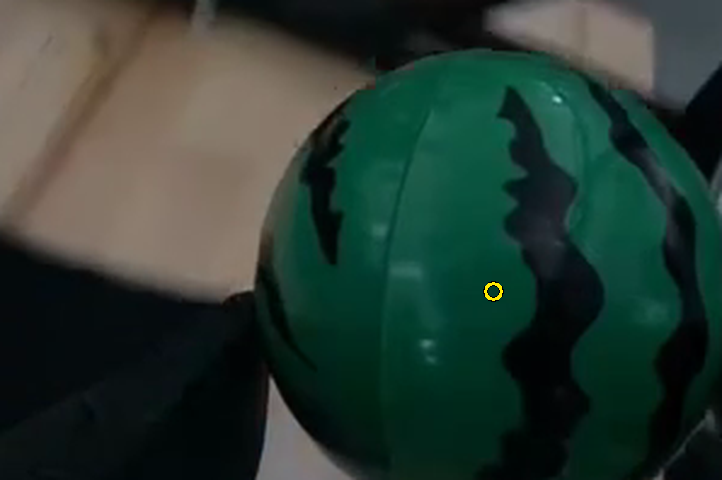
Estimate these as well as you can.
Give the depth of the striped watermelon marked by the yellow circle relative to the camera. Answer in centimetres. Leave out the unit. 8.1
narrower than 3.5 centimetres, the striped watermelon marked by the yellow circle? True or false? false
